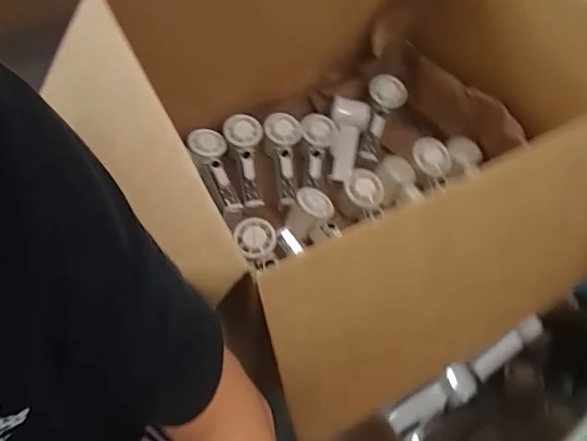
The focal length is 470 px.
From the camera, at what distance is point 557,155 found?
0.43 m

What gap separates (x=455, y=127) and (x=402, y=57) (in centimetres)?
14.5

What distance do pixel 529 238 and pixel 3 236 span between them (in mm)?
436

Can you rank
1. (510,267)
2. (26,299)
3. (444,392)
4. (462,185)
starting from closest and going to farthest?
(26,299)
(462,185)
(510,267)
(444,392)

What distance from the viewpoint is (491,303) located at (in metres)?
0.46

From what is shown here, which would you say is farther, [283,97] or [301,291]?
[283,97]

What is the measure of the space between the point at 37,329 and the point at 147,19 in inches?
15.04

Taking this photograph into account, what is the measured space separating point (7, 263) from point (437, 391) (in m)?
0.66

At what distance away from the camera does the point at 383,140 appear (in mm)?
848

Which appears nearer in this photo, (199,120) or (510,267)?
(510,267)

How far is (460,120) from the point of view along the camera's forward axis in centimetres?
76.8

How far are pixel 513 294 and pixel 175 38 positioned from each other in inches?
19.69

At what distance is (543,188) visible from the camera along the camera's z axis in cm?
43.6

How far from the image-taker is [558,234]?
0.47m

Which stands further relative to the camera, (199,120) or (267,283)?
(199,120)

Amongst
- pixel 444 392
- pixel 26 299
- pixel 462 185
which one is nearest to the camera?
pixel 26 299

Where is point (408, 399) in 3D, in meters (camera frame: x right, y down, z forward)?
(0.183, 0.284, 0.760)

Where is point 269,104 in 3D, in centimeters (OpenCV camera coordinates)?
(-4.3, -20.2, 81.7)

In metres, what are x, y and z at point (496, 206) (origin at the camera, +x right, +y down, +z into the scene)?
(0.178, -0.012, 0.418)

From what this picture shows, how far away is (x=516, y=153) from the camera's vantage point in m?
0.41

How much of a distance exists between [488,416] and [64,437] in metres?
0.64

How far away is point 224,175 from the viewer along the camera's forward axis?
725 millimetres

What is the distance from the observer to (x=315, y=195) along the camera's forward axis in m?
0.70
